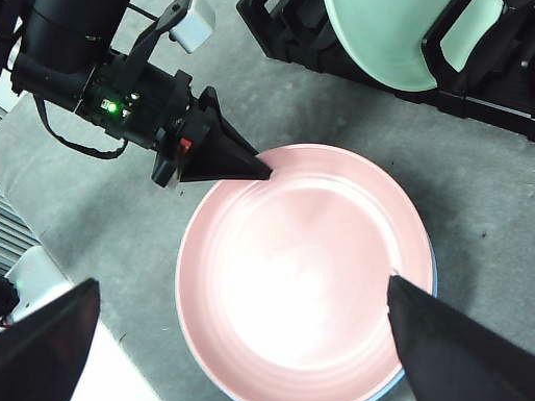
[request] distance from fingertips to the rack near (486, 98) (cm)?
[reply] 32.2 cm.
